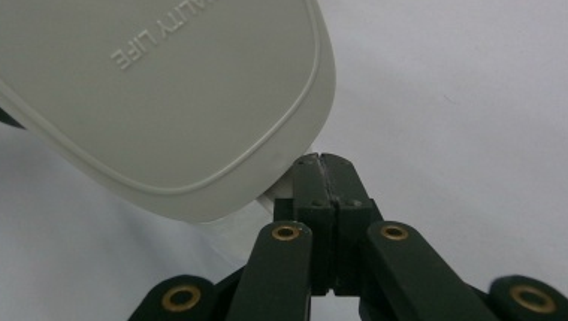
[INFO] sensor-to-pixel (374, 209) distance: 8.5 cm
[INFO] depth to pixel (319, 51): 9.0 cm
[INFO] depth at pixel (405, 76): 23.4 cm
